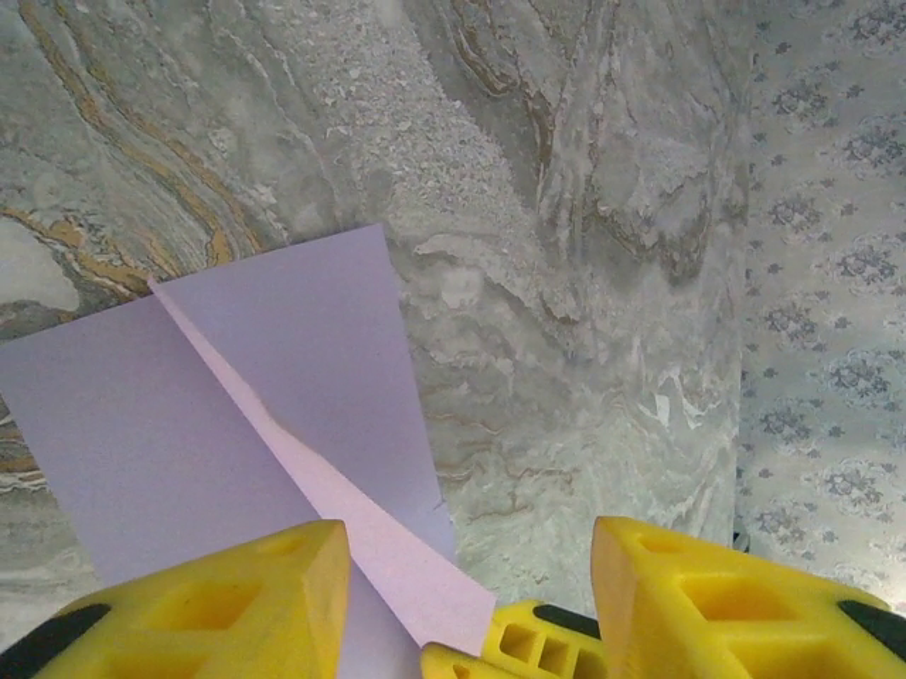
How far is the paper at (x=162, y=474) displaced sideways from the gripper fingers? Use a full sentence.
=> The side offset from the fingertips to the paper at (x=162, y=474) works out to 2.7 inches to the left.
